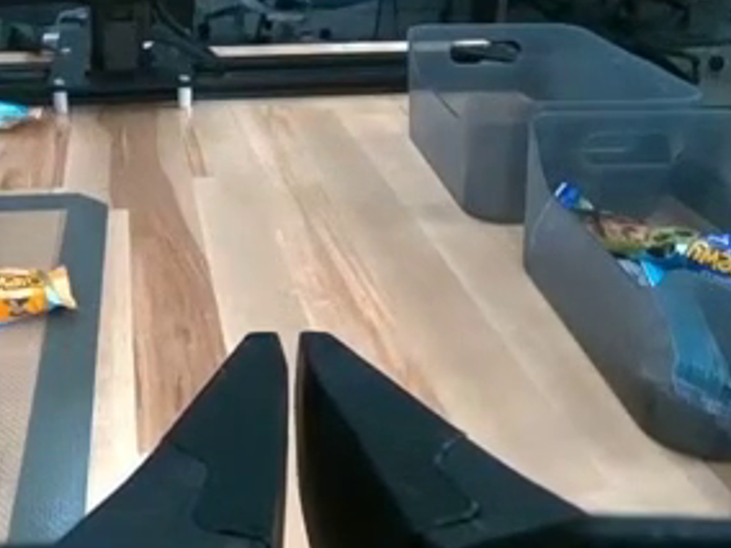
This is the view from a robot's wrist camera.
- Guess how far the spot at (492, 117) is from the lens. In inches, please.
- Somewhere near 20.7 in.
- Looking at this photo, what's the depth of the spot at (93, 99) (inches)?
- About 27.7 in from the camera.
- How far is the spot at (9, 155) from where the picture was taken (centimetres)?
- 58.9 cm from the camera.
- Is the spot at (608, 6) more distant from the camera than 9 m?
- no
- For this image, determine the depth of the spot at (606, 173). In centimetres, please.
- That's 53.6 cm.
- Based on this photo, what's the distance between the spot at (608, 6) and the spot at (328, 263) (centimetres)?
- approx 353.0 cm
